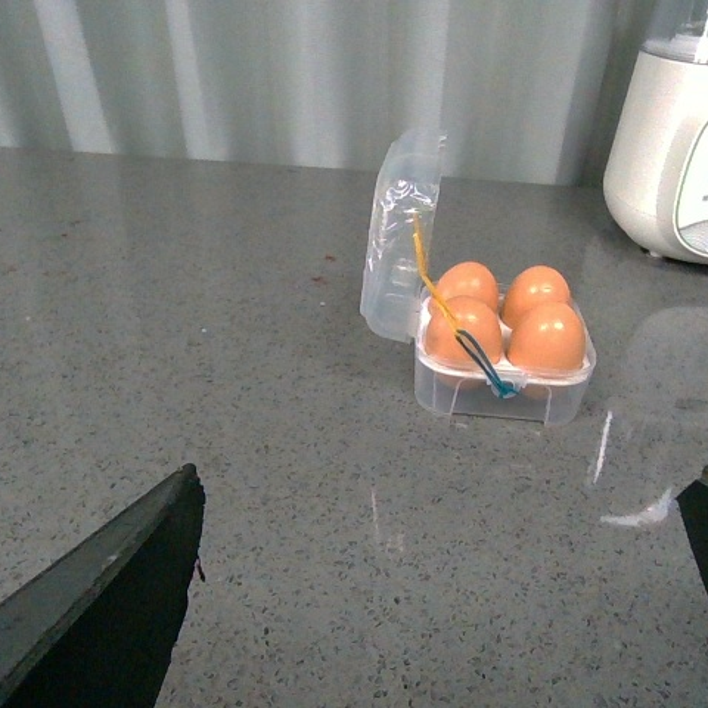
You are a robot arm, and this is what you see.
distance from fingertips to the box at column 396, row 298:
21 centimeters
